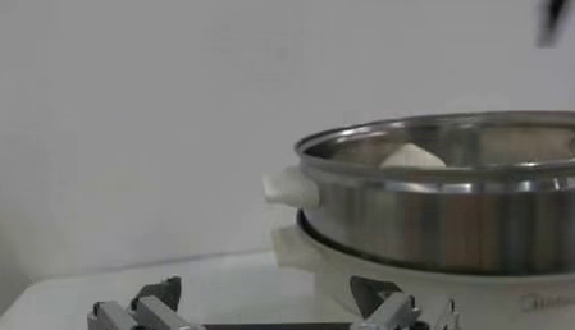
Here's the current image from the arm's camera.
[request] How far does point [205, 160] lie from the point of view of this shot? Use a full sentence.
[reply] In camera coordinates, point [205, 160] has a depth of 67.3 cm.
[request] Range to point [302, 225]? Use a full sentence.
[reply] In this image, the depth of point [302, 225] is roughly 39.3 cm.
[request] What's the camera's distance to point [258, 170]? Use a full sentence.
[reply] The z-distance from the camera to point [258, 170] is 69.2 cm.
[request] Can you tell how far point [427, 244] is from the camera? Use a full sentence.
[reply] The range from the camera to point [427, 244] is 28.9 cm.
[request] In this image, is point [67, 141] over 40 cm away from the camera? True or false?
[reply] true
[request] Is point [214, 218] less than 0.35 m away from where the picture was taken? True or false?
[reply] false
